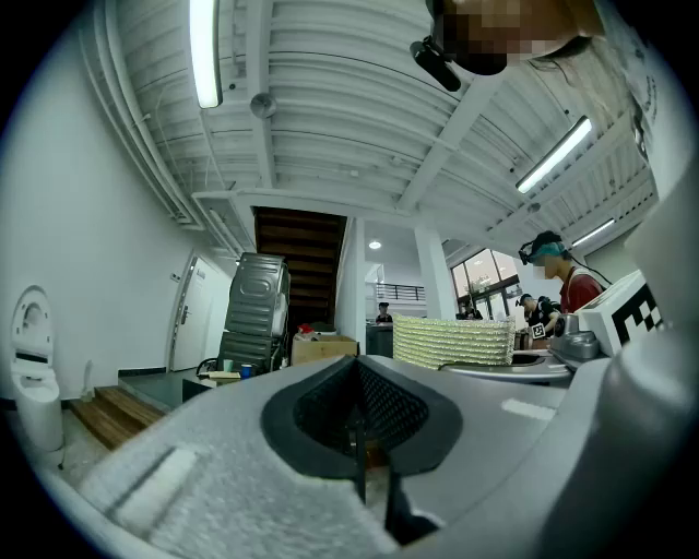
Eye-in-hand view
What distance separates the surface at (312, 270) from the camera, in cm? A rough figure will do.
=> About 264 centimetres.
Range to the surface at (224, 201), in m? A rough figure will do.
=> It's 1.81 metres away.
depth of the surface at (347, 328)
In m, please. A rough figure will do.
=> 1.92 metres, roughly.
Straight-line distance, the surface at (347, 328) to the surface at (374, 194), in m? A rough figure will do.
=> ~1.70 metres
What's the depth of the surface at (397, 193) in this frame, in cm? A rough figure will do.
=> About 202 centimetres.
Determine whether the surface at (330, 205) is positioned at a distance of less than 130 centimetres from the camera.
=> No
